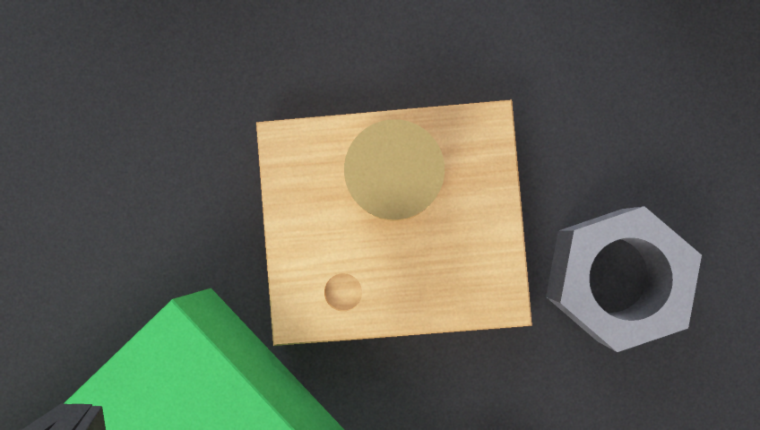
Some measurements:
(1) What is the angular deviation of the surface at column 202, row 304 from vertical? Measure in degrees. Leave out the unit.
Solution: 0
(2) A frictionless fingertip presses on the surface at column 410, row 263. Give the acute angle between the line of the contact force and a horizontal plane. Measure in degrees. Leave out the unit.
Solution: 90
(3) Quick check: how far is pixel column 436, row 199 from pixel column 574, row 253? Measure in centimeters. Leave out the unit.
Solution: 4
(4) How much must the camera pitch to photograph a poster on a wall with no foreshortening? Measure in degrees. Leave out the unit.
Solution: 88
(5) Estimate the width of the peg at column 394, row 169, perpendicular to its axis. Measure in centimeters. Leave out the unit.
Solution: 3
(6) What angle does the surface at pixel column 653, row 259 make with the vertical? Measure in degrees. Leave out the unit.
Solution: 0
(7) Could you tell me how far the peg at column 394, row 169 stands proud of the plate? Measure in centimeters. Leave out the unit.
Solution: 2
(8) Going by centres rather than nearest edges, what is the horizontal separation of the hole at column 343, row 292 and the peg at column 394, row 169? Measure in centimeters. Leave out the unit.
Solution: 4
